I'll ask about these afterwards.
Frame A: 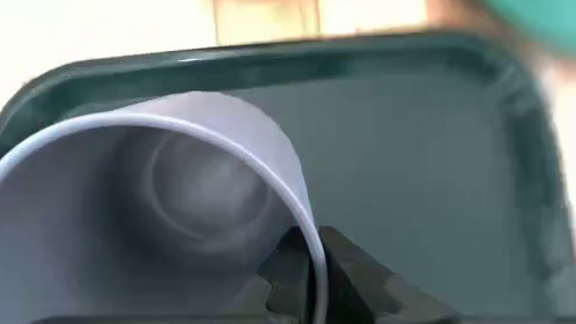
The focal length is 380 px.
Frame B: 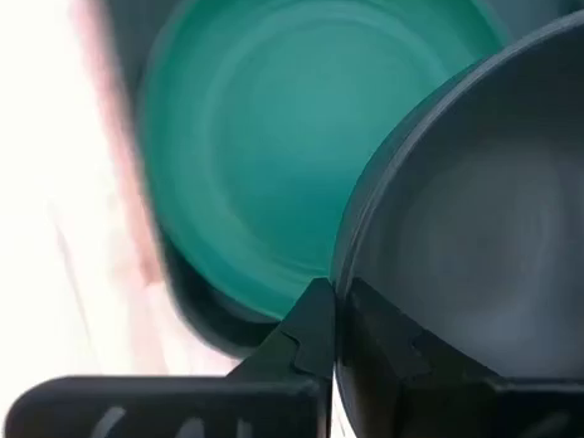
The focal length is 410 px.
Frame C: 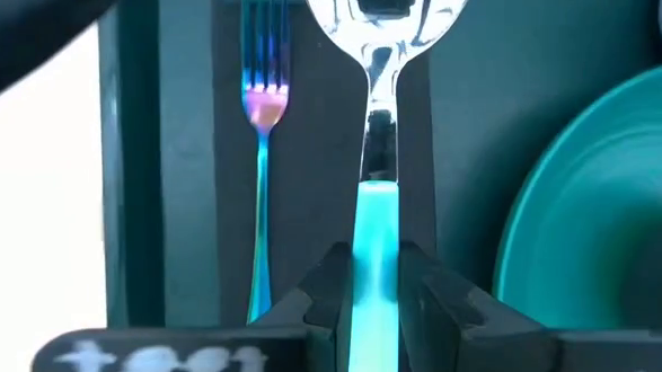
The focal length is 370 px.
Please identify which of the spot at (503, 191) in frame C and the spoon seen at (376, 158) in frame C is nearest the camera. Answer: spoon seen at (376, 158) in frame C
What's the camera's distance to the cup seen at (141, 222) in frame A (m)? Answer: 0.152
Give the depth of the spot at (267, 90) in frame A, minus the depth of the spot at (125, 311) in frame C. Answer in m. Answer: 0.067
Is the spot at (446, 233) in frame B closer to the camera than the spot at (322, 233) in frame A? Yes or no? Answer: no
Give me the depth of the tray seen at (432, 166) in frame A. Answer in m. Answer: 0.237
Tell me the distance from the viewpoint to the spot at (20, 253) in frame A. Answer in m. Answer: 0.099
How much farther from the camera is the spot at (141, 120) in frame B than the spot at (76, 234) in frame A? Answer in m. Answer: 0.143
